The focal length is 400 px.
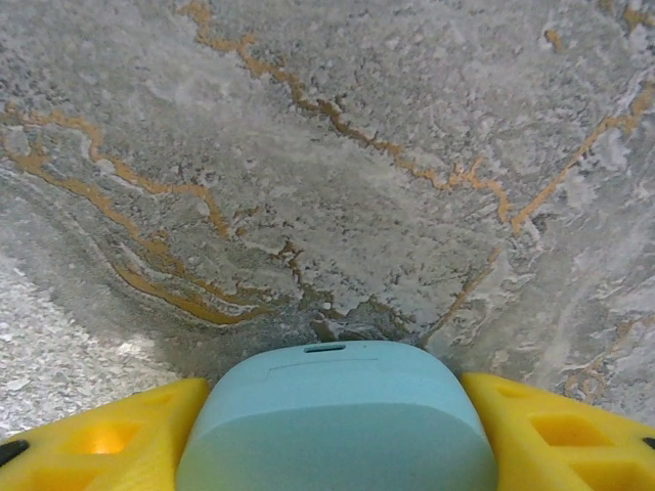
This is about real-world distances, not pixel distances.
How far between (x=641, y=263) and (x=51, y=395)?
138 millimetres

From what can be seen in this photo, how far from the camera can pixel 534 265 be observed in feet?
0.275

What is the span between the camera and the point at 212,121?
7.5 centimetres

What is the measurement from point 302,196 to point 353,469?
0.165 ft

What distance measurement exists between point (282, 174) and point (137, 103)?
0.030 m

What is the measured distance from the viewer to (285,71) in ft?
0.237

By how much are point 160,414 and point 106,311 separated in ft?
0.097

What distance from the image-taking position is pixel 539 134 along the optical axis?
0.247 feet

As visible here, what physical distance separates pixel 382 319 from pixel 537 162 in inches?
1.77

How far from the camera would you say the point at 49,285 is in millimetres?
87

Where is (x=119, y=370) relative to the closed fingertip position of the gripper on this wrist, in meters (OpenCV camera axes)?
(-0.051, -0.006, 0.001)

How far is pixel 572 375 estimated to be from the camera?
0.093 meters

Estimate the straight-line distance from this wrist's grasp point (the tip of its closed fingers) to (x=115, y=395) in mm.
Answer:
53

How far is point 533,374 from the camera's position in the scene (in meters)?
0.093

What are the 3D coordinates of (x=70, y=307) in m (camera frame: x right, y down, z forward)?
(-0.058, 0.014, 0.089)

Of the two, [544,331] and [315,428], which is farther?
[544,331]

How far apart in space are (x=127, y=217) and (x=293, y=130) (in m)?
0.039

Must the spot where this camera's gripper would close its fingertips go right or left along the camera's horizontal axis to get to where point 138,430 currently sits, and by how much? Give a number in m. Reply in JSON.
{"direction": "left", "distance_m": 0.034}

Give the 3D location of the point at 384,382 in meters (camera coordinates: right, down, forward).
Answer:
(0.010, 0.024, 0.070)

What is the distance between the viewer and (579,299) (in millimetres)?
86

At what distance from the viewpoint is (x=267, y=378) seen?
0.074m

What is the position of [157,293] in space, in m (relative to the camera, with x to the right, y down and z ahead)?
(-0.038, 0.010, 0.087)
